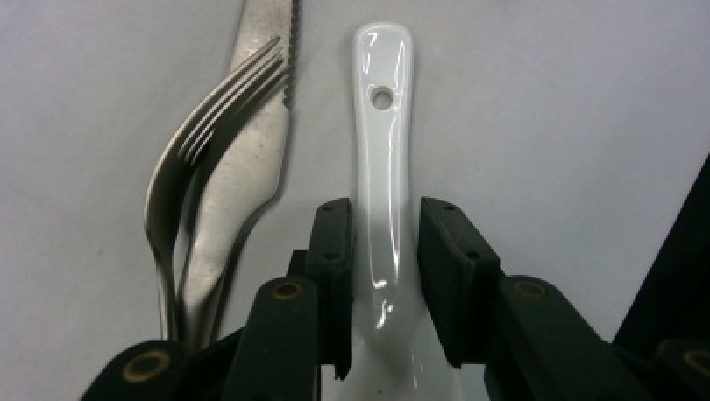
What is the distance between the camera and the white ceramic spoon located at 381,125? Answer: 0.095 m or so.
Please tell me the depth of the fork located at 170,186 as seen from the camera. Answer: The fork located at 170,186 sits about 0.099 m away.
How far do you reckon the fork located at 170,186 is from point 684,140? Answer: About 0.154 m apart.
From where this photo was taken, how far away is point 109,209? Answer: 0.110 m, roughly.
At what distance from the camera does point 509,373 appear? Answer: Around 0.063 m.
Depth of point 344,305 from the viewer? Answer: The camera is 0.073 m from point 344,305.
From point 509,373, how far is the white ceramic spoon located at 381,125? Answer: Approximately 0.060 m.
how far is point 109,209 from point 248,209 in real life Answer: The distance is about 0.041 m.
